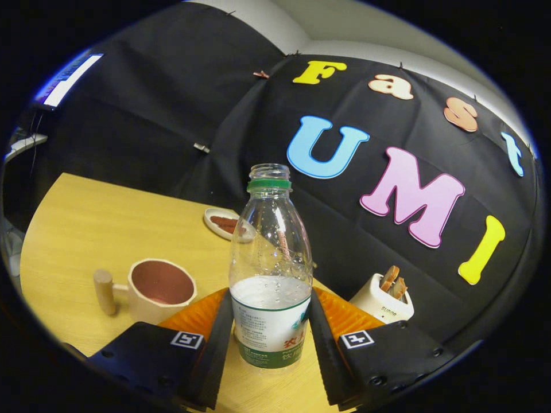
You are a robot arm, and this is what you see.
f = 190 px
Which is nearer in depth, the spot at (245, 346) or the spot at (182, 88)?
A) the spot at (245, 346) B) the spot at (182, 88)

A

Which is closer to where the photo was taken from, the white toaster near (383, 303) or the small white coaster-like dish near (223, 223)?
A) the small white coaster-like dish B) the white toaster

B

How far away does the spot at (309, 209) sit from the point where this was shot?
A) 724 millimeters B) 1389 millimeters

A

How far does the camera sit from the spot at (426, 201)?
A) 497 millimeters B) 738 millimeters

A

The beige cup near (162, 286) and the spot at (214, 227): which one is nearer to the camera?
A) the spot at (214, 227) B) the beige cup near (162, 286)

B

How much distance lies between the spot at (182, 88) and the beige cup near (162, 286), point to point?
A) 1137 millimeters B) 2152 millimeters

A

